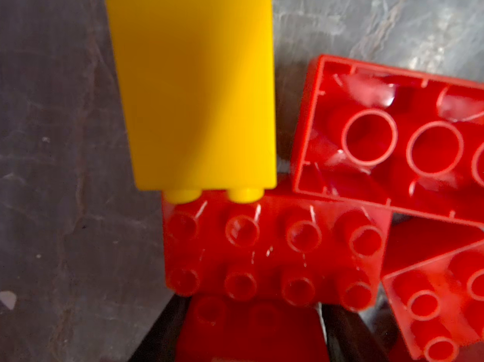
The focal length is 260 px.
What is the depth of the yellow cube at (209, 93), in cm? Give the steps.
True size ≈ 3.1 cm
Opposite edges: (121, 100), (273, 89)
Size in the image = √((273 − 121)² + (100 − 89)²) = 152 px
Distance from the camera = focal length × true size / size in the image = 260 × 3.1 / 152 = 5.3 cm
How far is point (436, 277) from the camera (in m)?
0.07
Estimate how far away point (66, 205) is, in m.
0.10
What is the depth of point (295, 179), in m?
0.06
